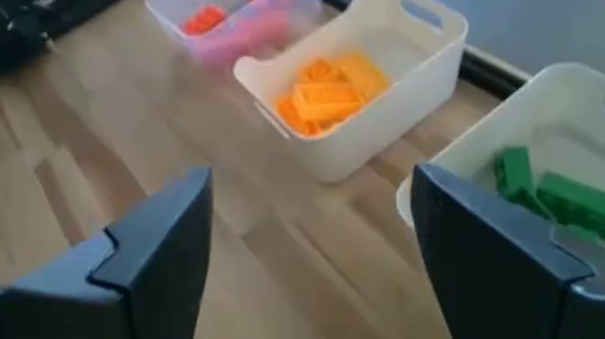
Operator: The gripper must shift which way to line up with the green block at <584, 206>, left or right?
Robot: right
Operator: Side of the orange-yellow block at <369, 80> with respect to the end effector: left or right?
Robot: right
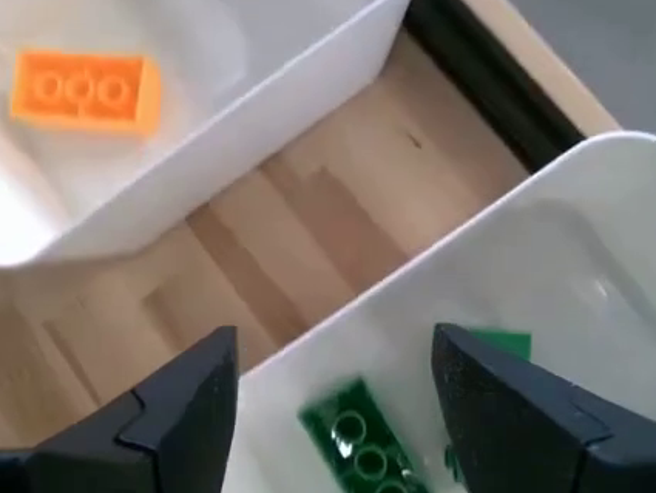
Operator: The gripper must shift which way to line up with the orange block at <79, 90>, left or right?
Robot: left
